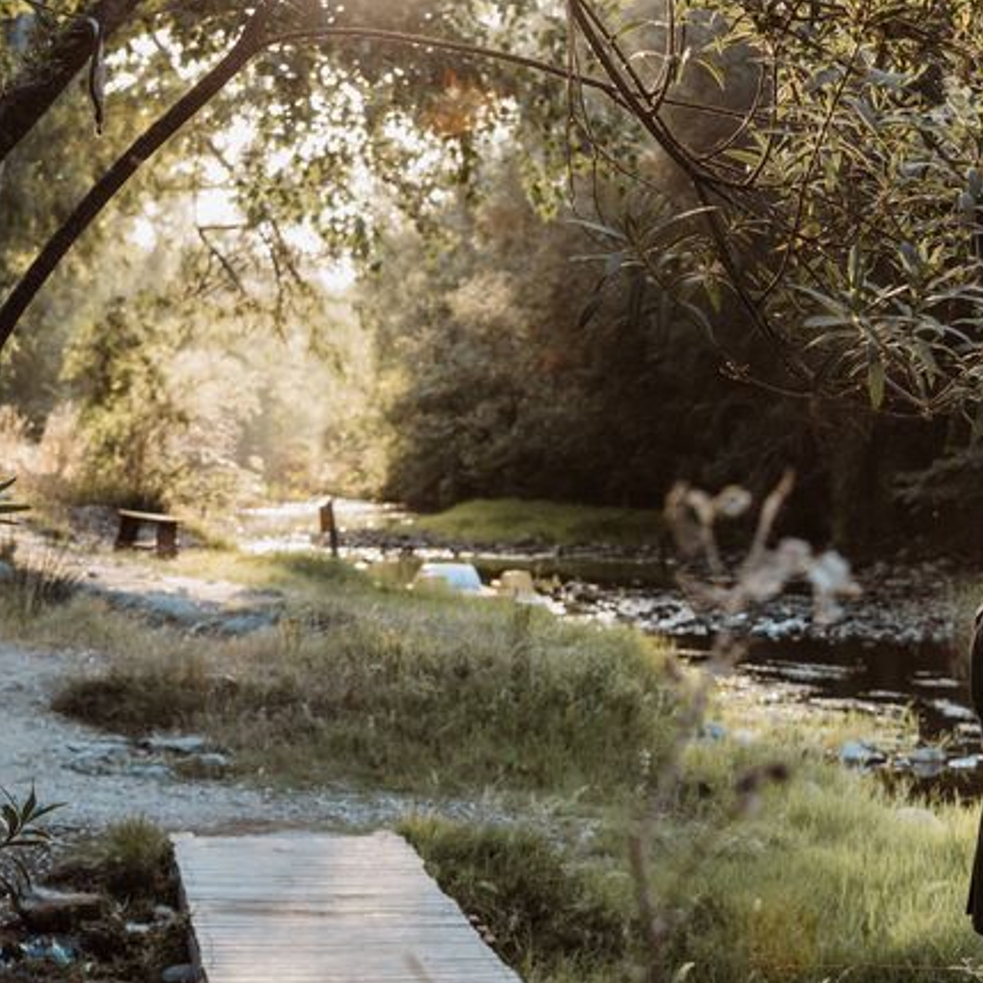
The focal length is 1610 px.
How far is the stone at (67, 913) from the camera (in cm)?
659.4
